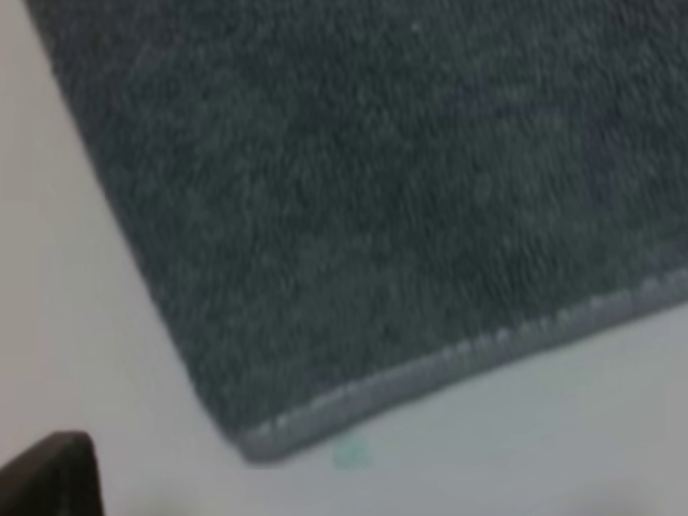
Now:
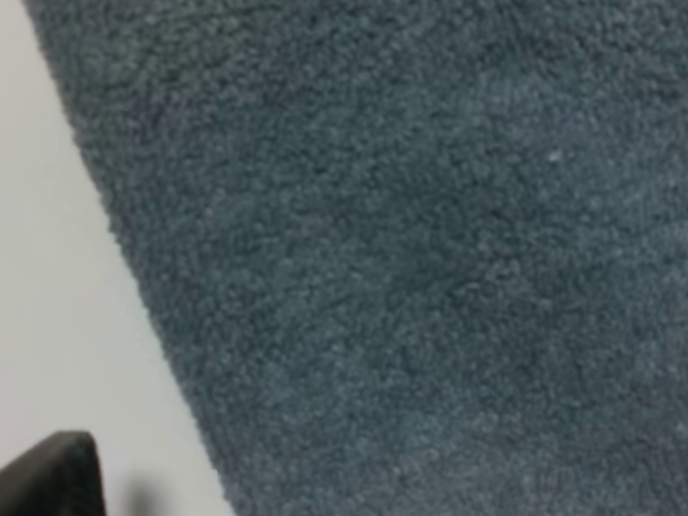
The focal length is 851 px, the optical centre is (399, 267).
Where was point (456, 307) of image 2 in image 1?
[339, 147]
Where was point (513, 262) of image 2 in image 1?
[383, 111]
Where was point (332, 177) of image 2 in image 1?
[240, 36]
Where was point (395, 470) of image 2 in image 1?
[291, 279]
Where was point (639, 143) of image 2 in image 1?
[479, 21]
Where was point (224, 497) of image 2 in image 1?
[149, 300]
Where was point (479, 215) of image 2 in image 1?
[358, 71]
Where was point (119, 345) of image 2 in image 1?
[59, 172]
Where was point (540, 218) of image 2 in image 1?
[404, 76]
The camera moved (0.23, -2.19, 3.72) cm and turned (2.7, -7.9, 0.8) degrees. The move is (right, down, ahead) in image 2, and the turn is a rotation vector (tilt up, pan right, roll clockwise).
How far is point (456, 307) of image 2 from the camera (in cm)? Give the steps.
In image 1: (339, 147)
Lens distortion: small
Without the rotation = (339, 147) rotated by (-2.7, 7.9, -0.8) degrees = (455, 188)
Shift in y = 188 - 307 = -119 px
Pixels from centre = 188 - 267 = -79 px
Depth = (focal length · move down - pixels from centre · move ahead) / shift = (851 · (-2.19) - (-79) · 3.72) / (-119) = (-1863.69 - (-293.88)) / (-119) = -1569.81 / (-119) = 13.2 cm
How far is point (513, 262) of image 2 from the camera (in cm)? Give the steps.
In image 1: (383, 111)
Lens distortion: small
Without the rotation = (383, 111) rotated by (-2.7, 7.9, -0.8) degrees = (499, 151)
Shift in y = 151 - 262 = -111 px
Pixels from centre = 151 - 267 = -116 px
Depth = (focal length · move down - pixels from centre · move ahead) / shift = (851 · (-2.19) - (-116) · 3.72) / (-111) = (-1863.69 - (-431.52)) / (-111) = -1432.17 / (-111) = 12.9 cm
